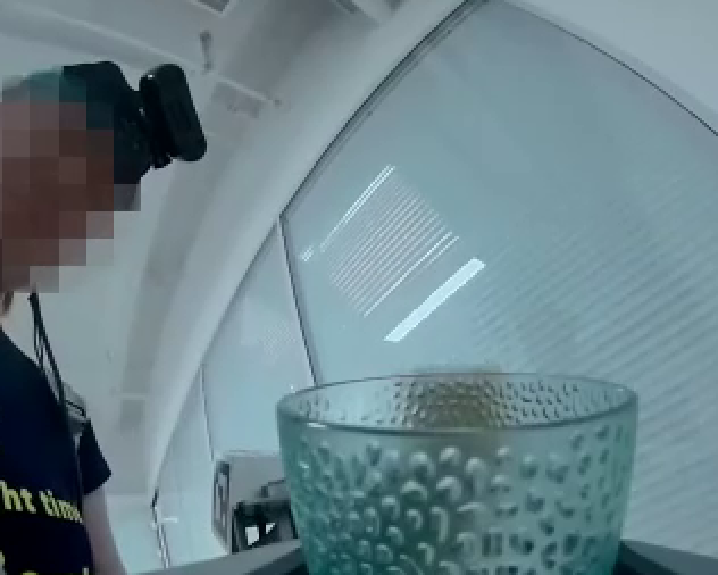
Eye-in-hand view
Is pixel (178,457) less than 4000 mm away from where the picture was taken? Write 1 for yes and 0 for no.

1

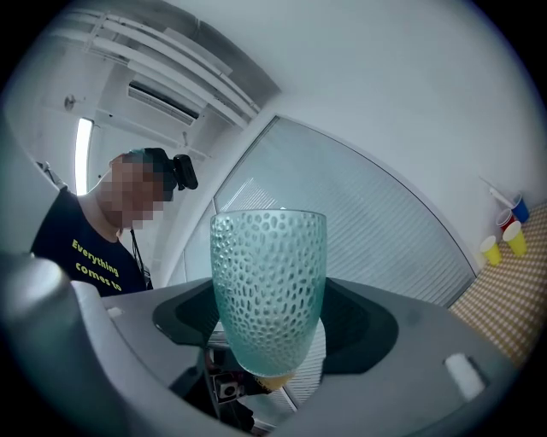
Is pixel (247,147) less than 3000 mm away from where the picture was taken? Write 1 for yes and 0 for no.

1

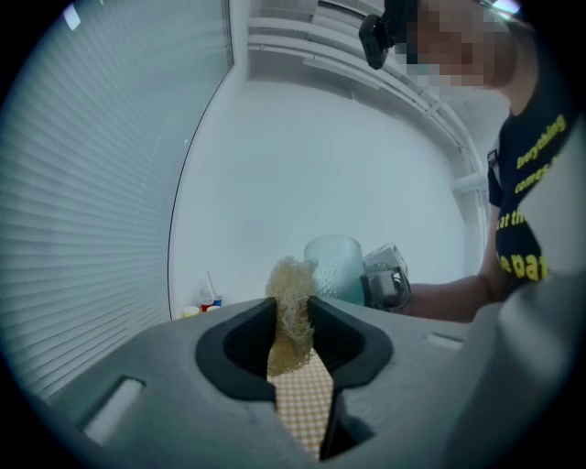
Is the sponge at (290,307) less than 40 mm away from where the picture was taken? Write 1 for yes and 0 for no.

0

